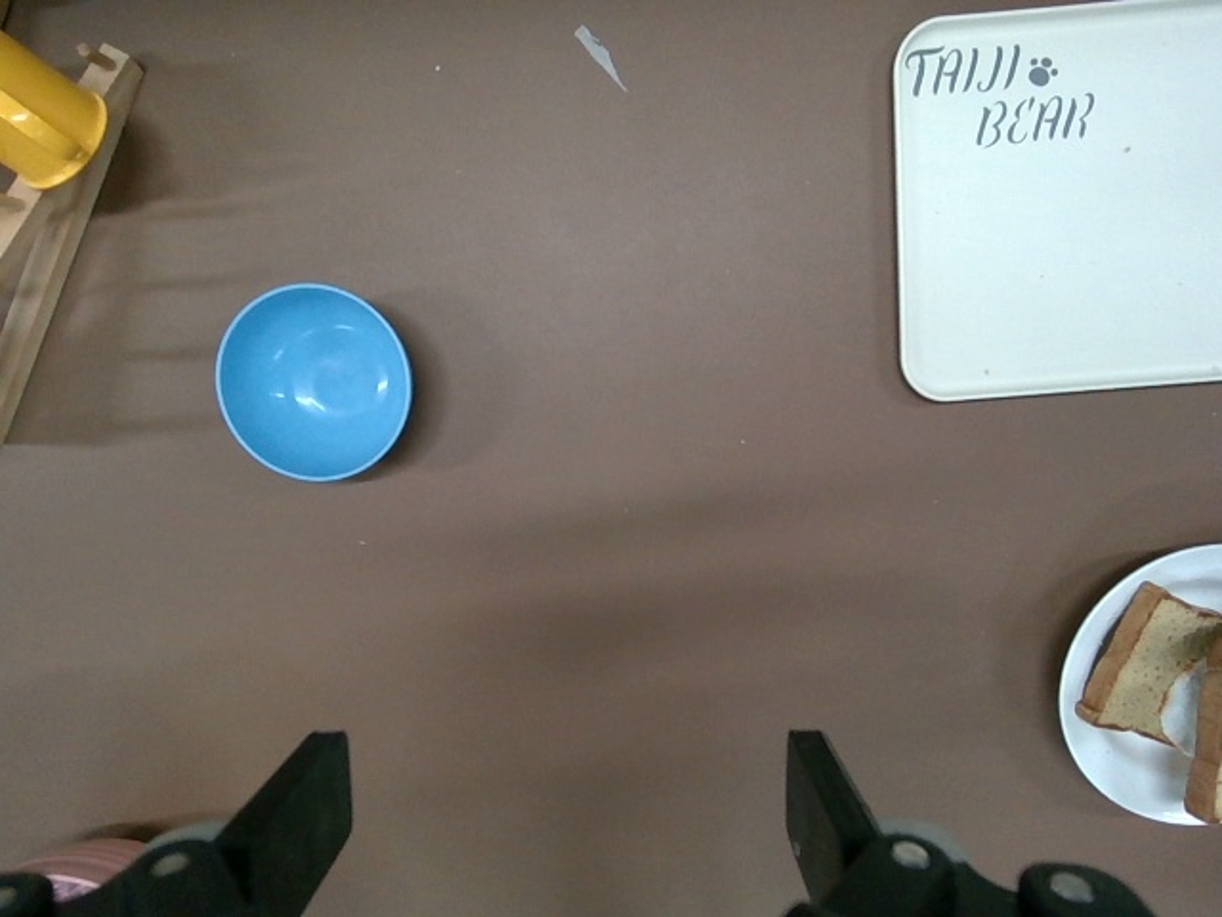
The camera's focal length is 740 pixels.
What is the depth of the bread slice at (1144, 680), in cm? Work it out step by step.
True size ≈ 10.7 cm
Edge pixels: (1122, 731), (1181, 600)
Size in pixels = √((1181 - 1122)² + (731 - 600)²) = 144 px
Depth = focal length × true size / size in pixels = 740 × 10.7 / 144 = 55.0 cm
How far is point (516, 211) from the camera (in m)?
0.537
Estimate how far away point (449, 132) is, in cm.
53.0
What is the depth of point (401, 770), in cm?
59.8
